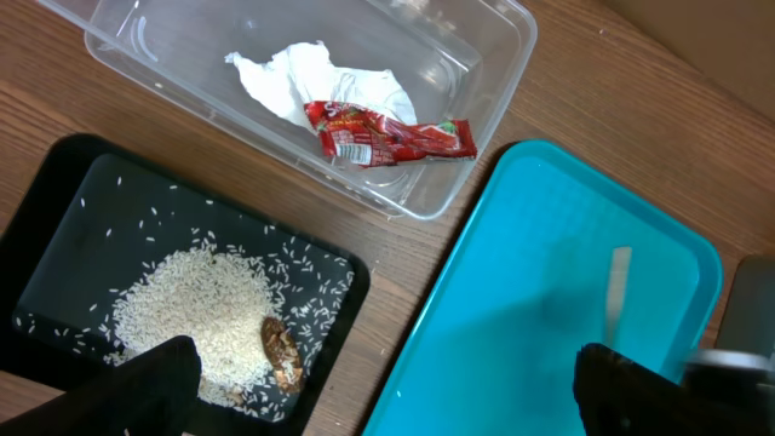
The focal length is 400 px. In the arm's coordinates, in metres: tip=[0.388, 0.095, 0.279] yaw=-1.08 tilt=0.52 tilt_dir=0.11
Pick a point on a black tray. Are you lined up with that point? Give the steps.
Black tray: pixel (55, 237)
Spot straight below the gripper: (325, 260)
Offset right in the image ≈ -0.224 m
Offset up in the image ≈ 0.020 m
Image right, in the arm's axes = (cos(yaw), sin(yaw)) = (cos(-1.08), sin(-1.08)) = (0.471, -0.882)
Image up, in the arm's axes = (-sin(yaw), cos(yaw)) = (0.882, 0.471)
Move = offset right × image right + offset up × image up = -0.224 × (0.471, -0.882) + 0.020 × (0.882, 0.471) = (-0.088, 0.207) m
Goal = tip + move = (0.388, 0.095) + (-0.088, 0.207) = (0.300, 0.302) m
Distance to move = √((-0.088)² + 0.207²) = 0.225 m
Lined up (within 0.02 m)? 0.225 ≥ 0.02, so no
